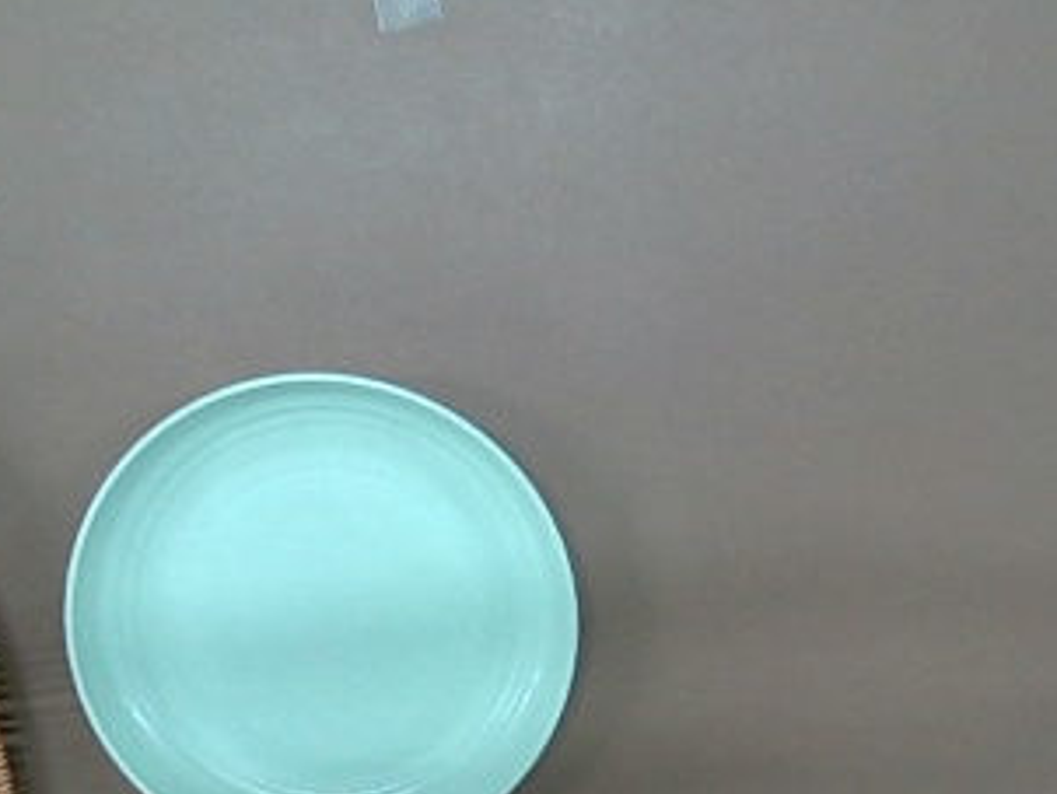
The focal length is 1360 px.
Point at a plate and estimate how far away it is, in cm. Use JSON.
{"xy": [320, 585], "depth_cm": 54.4}
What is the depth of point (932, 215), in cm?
52.2
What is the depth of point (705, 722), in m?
0.56
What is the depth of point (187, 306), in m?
0.52
